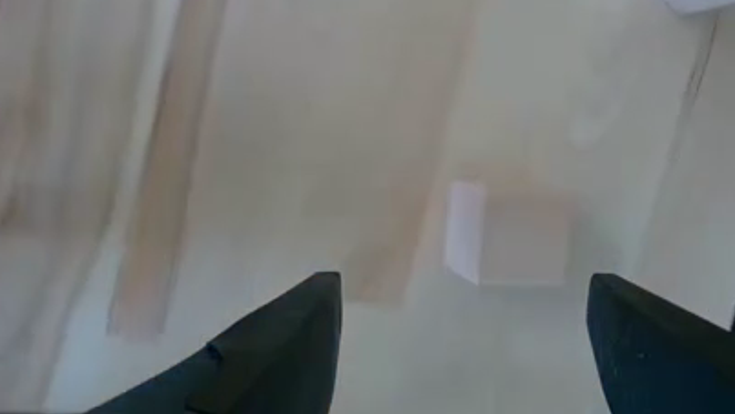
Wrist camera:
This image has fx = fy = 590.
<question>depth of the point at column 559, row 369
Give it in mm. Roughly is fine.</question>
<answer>It's roughly 217 millimeters from the lens.</answer>
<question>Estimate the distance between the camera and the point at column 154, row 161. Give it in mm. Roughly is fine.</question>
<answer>It's roughly 179 millimeters from the lens.</answer>
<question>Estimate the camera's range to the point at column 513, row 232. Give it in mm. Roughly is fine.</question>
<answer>Its depth is about 207 millimeters.</answer>
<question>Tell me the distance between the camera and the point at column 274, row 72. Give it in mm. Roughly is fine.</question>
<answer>Approximately 183 millimeters.</answer>
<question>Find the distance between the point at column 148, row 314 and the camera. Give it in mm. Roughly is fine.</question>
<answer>About 184 millimeters.</answer>
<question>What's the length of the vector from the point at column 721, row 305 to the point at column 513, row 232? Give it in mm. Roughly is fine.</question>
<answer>102 millimeters or so.</answer>
